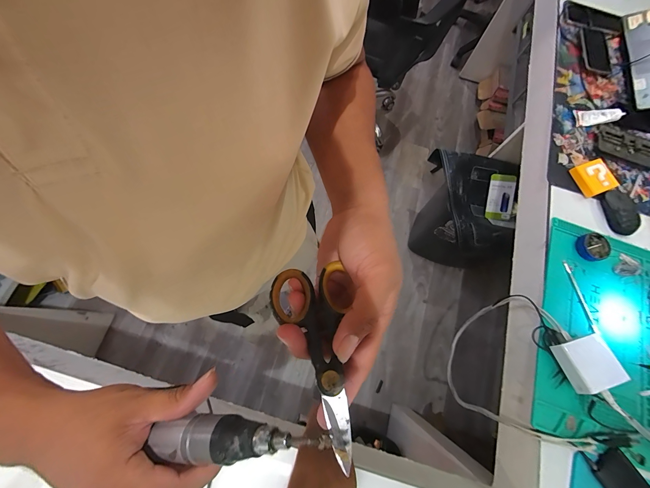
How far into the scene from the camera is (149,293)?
264 mm

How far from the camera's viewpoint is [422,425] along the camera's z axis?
888 millimetres

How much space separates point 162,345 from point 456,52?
89.14 inches

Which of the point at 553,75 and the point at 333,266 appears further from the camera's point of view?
the point at 553,75

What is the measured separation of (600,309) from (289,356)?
1.037m

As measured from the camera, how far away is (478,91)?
1623mm

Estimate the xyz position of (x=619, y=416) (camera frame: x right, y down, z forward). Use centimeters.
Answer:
(53.3, 31.3, 49.6)

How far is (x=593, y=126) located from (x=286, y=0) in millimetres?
892

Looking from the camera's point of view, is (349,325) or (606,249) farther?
(606,249)

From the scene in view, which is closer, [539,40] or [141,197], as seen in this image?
[141,197]

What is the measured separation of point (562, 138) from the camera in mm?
689

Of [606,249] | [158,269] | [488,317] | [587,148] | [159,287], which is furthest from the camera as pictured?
[488,317]

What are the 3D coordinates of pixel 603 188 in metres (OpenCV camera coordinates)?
(0.639, -0.127, 0.628)

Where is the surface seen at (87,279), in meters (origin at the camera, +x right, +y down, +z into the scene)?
(-0.202, 0.030, 0.233)

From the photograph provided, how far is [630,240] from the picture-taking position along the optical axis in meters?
0.636

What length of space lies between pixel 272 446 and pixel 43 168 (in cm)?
20.3

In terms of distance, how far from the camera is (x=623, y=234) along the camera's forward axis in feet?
2.038

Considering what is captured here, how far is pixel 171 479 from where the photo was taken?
7.57 inches

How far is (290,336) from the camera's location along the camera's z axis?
7.76 inches

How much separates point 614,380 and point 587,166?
0.465 metres

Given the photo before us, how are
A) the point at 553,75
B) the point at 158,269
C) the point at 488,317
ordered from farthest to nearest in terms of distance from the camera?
the point at 488,317 → the point at 553,75 → the point at 158,269

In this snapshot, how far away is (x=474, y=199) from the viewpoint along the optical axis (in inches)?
39.49

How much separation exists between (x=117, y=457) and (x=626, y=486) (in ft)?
2.491
